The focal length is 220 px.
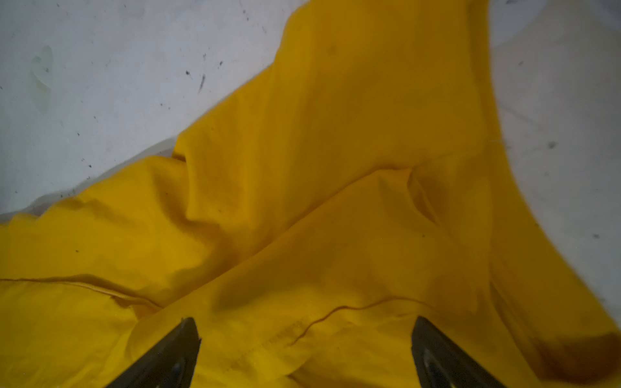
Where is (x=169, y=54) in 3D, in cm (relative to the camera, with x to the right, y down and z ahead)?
(-9.4, -9.9, 15.3)

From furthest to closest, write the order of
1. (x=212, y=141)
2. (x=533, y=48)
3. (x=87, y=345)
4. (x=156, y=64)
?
(x=87, y=345) → (x=156, y=64) → (x=212, y=141) → (x=533, y=48)

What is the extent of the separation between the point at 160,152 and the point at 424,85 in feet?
0.570

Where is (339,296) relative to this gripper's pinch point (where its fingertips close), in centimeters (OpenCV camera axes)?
(1.8, -0.8, 1.4)

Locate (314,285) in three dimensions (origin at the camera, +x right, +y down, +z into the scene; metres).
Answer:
(0.005, 0.037, 0.109)

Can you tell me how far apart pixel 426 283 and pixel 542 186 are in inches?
2.53

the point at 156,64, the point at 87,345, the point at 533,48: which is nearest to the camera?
the point at 533,48

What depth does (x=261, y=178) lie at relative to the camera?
0.128 meters

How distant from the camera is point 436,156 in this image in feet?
0.319

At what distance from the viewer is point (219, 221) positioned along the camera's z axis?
13.9 centimetres

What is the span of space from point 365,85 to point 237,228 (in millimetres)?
102

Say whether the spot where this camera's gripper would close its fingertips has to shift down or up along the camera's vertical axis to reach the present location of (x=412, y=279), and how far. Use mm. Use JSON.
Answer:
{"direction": "up", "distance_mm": 18}

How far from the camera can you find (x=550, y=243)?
9.4 cm

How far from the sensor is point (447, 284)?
10.0cm

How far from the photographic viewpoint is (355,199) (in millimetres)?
106

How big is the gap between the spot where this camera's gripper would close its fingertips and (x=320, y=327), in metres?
0.024

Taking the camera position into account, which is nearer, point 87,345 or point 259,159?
point 259,159

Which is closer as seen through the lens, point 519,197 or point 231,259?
point 519,197

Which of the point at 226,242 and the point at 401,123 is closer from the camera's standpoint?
the point at 401,123

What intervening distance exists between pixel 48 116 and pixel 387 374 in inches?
13.16

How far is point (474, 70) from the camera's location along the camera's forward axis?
9.6 centimetres

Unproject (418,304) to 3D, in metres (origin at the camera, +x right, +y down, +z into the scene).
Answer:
(0.054, 0.043, 0.102)

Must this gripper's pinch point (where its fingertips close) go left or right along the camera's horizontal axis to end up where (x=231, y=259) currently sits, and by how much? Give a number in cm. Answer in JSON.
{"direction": "left", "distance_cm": 4.5}

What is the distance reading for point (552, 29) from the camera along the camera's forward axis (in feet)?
0.297

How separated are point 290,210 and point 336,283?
1.68 inches

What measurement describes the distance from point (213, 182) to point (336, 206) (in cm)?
7.8

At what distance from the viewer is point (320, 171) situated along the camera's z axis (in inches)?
4.33
